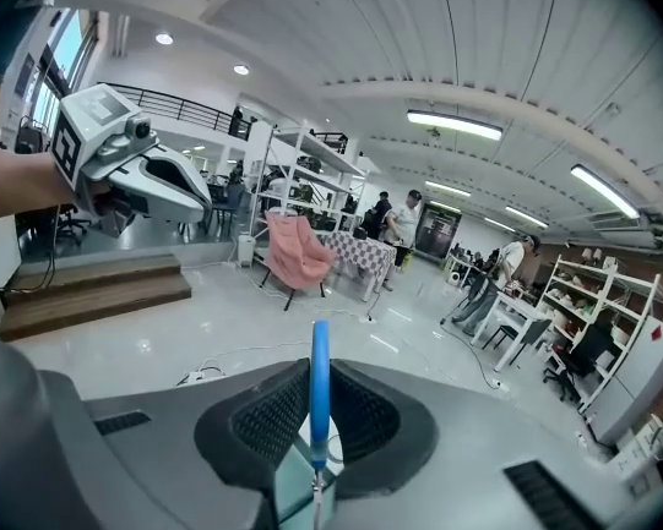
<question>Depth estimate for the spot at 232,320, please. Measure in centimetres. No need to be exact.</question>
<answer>151 cm</answer>
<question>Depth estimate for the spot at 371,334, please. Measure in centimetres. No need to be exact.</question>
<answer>195 cm</answer>
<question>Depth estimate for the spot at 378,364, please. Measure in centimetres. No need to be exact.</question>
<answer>154 cm</answer>
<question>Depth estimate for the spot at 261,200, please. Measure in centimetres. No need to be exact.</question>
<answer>273 cm</answer>
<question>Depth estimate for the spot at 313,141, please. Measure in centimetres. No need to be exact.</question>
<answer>225 cm</answer>
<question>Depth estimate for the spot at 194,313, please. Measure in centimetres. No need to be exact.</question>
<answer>138 cm</answer>
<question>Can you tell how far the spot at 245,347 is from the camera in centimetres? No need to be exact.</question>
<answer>129 cm</answer>
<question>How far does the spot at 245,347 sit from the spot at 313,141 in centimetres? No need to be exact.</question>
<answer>257 cm</answer>
